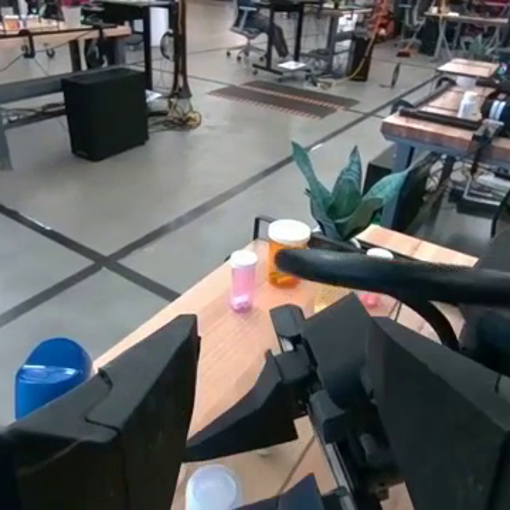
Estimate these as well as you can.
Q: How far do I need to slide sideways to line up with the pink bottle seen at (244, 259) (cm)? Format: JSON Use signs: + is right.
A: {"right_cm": -1.6}
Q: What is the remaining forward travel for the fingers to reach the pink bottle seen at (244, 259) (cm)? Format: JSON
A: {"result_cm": 33.4}
